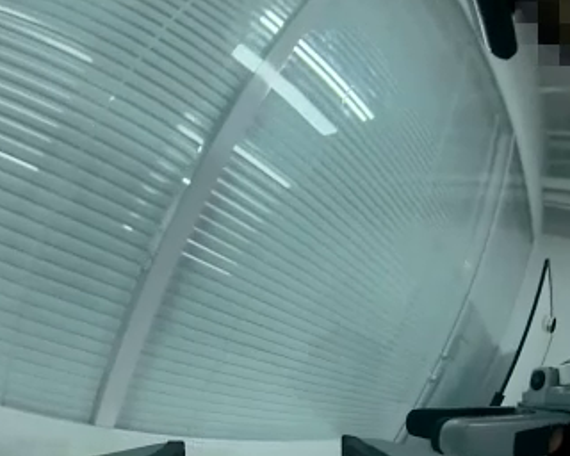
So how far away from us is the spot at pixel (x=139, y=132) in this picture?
35.3 centimeters
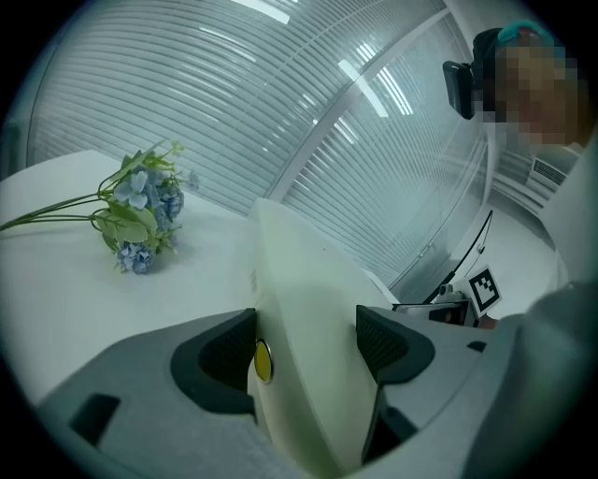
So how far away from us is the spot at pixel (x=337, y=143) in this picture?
34.4 centimeters
